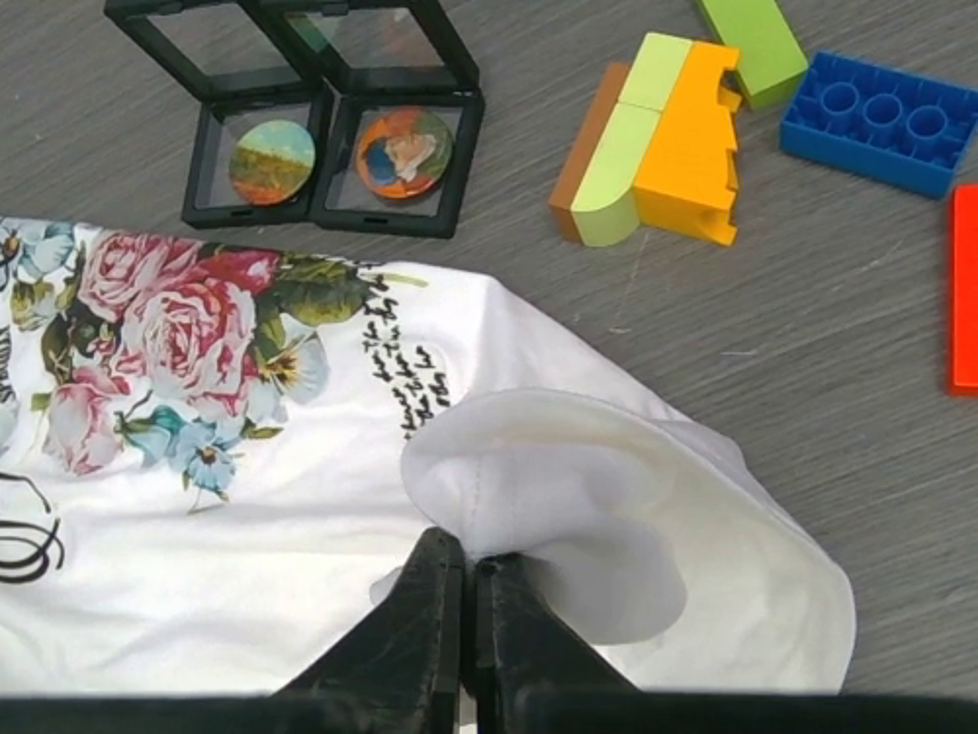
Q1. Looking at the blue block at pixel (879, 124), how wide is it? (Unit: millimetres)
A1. 37 mm.

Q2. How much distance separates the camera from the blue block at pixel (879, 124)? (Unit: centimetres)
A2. 31.4 cm.

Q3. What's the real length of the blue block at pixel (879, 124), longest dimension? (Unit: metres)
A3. 0.063 m.

